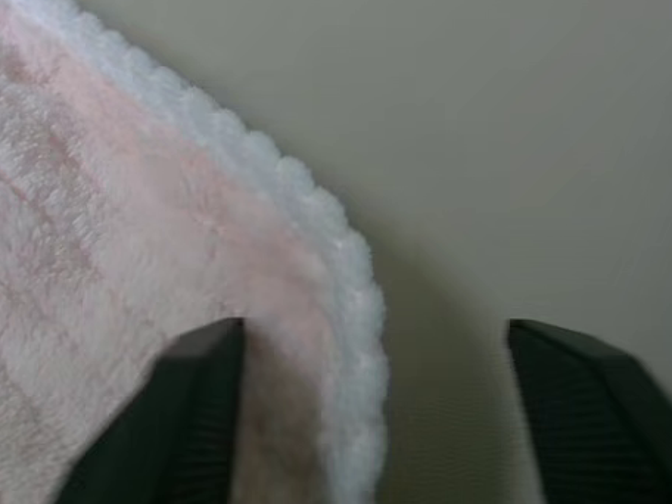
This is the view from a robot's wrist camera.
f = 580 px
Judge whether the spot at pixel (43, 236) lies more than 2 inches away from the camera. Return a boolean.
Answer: true
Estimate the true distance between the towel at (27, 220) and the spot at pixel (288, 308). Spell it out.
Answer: two inches
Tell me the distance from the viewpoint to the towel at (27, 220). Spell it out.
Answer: four inches
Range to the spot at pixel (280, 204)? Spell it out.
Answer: four inches
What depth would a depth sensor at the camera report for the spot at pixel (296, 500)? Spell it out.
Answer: three inches
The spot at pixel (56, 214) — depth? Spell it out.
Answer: four inches
